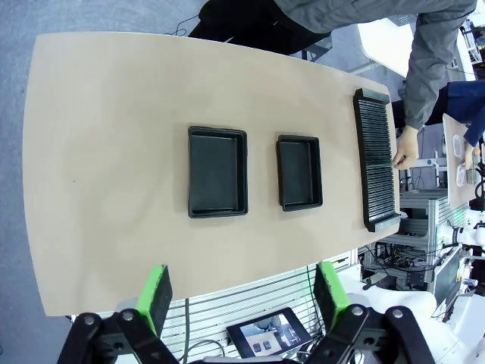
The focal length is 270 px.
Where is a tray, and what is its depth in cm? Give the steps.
Pixel: (217, 151)
Endpoints: (189, 172), (246, 172)
Span in pixels = 246 - 189 = 57 px
Actual span ≈ 12.7 cm
Depth = focal length · actual span / span in pixels = 270 · 12.7 / 57 = 60.2 cm
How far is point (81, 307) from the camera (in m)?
0.455
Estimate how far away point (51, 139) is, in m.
0.434
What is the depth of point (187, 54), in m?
0.571
